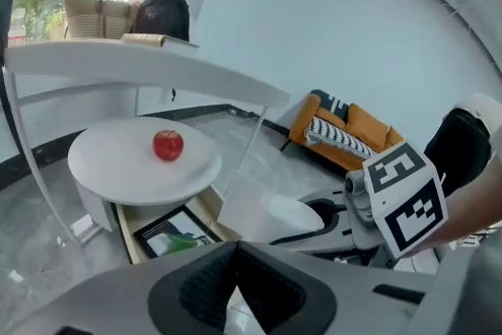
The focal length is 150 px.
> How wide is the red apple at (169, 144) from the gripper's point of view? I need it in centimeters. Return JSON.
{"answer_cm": 7.7}
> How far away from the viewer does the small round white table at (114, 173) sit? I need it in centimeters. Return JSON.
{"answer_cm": 29.4}
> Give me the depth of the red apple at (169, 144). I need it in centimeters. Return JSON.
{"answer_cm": 36.2}
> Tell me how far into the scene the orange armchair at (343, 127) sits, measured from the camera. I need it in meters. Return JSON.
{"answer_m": 1.394}
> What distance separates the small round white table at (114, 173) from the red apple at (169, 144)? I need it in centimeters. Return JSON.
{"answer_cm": 14.7}
